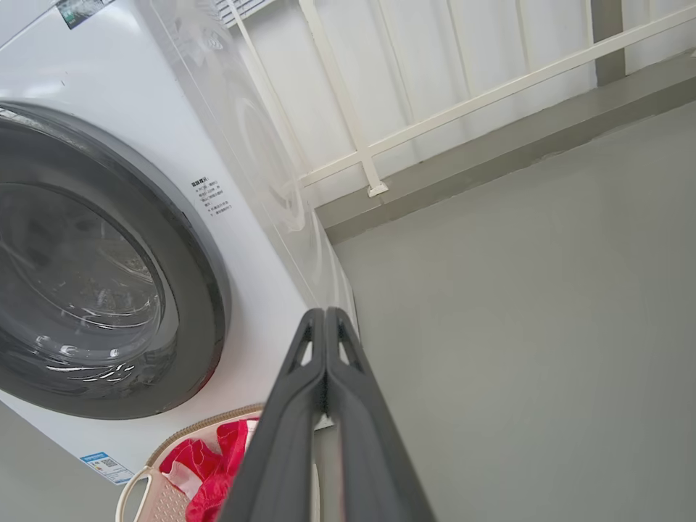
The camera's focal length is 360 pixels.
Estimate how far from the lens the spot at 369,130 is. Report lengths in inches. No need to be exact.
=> 58
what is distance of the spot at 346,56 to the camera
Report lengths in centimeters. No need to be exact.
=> 135
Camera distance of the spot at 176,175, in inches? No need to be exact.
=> 16
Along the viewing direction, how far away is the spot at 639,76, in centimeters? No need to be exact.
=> 136
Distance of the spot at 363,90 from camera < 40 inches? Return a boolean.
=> False
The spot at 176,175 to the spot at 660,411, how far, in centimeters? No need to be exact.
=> 72
